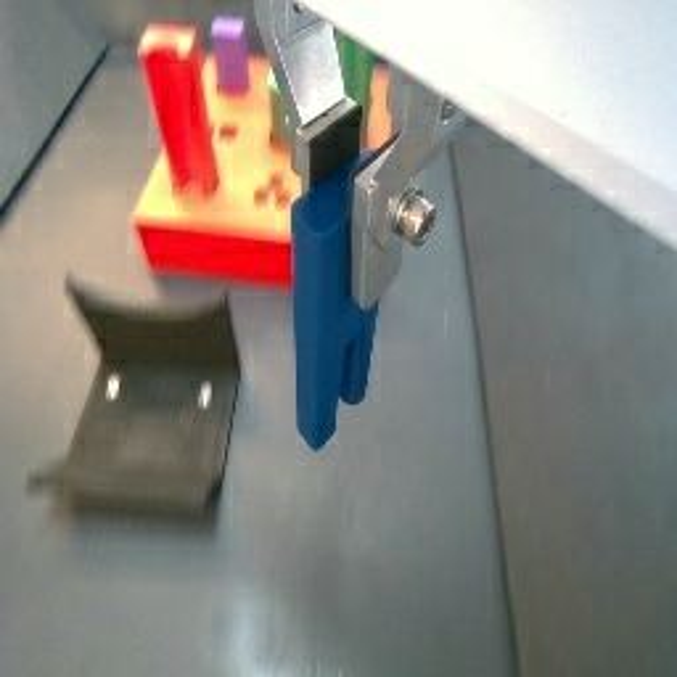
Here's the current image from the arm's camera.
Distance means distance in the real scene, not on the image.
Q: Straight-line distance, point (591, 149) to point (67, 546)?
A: 344 mm
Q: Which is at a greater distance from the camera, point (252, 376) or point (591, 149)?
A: point (252, 376)
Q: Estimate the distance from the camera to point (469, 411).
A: 344 mm
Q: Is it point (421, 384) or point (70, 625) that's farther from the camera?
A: point (421, 384)
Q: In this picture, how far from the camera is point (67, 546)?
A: 287 mm
